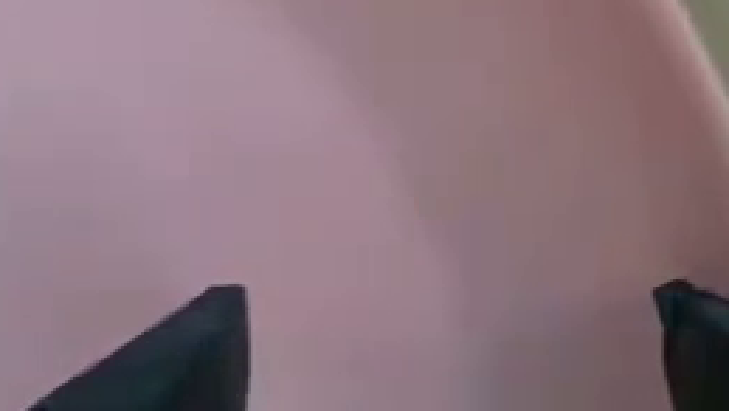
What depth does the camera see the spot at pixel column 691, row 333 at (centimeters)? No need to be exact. 10 cm
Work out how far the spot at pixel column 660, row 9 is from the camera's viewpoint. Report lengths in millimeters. 102 mm
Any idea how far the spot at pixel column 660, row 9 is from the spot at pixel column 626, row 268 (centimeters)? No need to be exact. 3 cm
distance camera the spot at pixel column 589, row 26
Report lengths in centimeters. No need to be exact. 11 cm
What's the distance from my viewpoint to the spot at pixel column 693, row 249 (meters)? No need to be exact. 0.11 m
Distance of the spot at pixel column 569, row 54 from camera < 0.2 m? Yes
